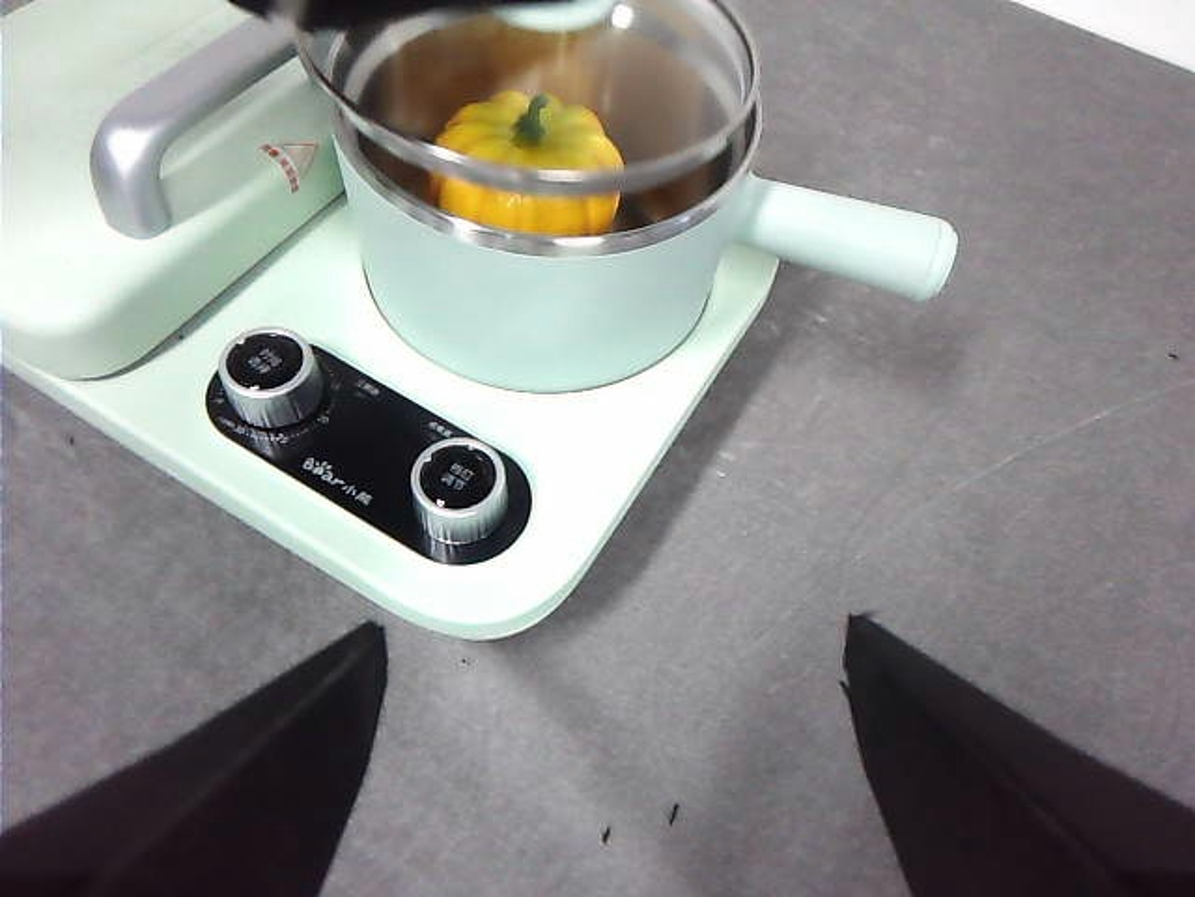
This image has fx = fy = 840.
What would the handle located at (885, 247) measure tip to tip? That's around 7.7 cm.
